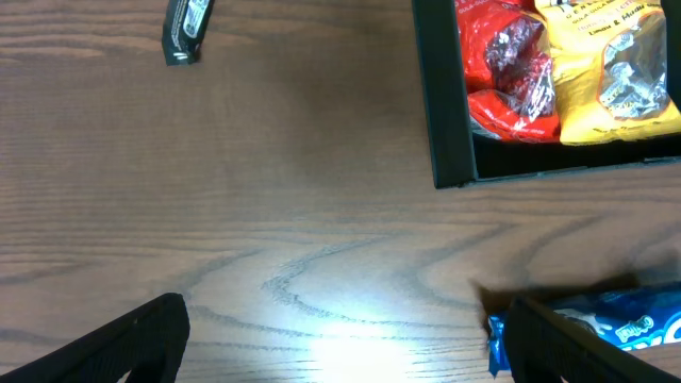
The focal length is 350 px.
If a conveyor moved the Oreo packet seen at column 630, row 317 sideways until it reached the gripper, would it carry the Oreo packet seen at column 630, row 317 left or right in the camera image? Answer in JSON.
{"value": "left"}
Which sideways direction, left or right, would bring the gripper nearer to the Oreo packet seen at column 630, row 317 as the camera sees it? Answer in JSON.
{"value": "right"}
